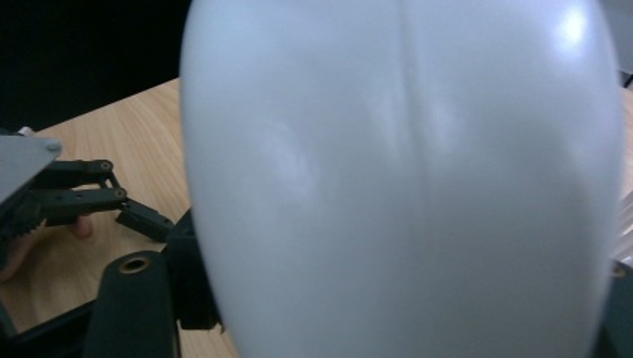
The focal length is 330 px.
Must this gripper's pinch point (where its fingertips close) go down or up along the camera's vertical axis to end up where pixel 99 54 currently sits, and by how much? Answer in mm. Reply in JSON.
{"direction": "up", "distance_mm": 352}

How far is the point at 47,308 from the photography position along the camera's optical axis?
0.22 m

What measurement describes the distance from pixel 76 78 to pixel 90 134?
75.7 centimetres

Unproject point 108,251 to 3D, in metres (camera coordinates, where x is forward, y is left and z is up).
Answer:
(0.248, 0.159, -0.056)

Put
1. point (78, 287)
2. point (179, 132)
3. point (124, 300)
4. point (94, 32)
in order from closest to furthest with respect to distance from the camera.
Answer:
point (124, 300)
point (78, 287)
point (179, 132)
point (94, 32)

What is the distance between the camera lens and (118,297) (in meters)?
0.07

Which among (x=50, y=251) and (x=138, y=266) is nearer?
(x=138, y=266)

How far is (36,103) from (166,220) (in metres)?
0.99

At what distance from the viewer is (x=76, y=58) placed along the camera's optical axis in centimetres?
88.1

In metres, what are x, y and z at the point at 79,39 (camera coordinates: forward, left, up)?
(0.857, 0.629, 0.371)

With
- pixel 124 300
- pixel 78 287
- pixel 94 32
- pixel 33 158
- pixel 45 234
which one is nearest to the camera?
pixel 124 300

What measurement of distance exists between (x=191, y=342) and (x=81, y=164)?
13.6 cm

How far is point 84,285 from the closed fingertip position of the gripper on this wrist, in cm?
22.3

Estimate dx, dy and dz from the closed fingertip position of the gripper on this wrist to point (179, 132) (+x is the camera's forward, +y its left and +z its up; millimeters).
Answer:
(221, 149, 55)

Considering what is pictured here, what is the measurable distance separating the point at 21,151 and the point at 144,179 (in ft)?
0.47

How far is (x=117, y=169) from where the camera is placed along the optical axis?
0.30m

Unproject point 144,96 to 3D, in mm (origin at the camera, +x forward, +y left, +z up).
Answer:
(380, 202, 97)

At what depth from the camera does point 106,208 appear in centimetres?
22.7

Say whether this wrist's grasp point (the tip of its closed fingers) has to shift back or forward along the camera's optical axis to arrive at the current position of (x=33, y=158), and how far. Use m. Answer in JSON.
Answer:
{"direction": "forward", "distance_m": 0.041}

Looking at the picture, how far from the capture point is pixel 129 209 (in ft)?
0.73

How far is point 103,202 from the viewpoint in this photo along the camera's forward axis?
0.22m

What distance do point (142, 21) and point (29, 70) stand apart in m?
0.32

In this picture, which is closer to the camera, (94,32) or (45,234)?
(45,234)

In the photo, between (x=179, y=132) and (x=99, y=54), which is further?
(x=99, y=54)

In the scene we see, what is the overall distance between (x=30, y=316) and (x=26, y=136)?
0.14 m

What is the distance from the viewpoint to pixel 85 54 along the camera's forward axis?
0.88 m

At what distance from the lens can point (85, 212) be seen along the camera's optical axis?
0.22 m
